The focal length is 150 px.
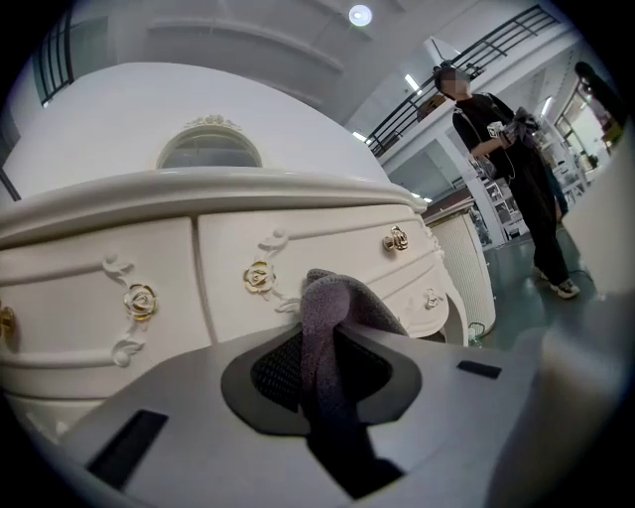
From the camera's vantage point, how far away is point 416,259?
0.198 m

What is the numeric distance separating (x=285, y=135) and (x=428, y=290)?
1061 mm

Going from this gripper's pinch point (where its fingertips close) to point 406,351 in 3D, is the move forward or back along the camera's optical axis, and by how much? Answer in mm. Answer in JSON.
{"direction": "back", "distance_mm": 52}

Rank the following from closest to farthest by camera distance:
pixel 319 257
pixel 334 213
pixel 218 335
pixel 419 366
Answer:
pixel 419 366 < pixel 218 335 < pixel 319 257 < pixel 334 213

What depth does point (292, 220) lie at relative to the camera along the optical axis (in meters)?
0.136

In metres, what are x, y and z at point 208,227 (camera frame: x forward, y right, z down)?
(0.099, -0.082, -0.019)

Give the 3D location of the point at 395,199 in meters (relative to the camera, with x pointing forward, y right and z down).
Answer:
(0.216, 0.126, -0.085)

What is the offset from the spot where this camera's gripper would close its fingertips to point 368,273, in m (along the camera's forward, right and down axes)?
(0.044, 0.048, -0.031)

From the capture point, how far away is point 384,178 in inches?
57.13

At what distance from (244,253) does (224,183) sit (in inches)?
2.22

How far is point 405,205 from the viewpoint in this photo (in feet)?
0.786

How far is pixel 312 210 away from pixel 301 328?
0.361 ft

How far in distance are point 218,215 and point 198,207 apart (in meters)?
0.017

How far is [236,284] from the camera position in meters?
0.097

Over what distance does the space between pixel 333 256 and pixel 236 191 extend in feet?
0.333

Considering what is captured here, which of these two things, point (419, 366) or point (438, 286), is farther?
point (438, 286)

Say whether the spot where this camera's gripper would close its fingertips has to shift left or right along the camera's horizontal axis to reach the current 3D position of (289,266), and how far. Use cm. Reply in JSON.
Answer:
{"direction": "left", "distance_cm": 3.0}

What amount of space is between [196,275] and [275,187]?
0.093 meters

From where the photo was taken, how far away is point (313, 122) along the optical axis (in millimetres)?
1084

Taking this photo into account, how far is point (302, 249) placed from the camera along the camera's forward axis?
0.427ft

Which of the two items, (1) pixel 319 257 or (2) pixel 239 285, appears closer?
(2) pixel 239 285

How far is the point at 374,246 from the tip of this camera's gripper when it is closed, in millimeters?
106

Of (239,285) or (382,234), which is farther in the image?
(382,234)

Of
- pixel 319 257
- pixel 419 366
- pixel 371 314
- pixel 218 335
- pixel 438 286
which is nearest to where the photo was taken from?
pixel 419 366

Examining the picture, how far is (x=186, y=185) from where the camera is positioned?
0.081 meters

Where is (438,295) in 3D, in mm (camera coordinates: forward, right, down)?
(197, 195, 68)

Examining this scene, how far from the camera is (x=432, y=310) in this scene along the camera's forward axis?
0.180 m
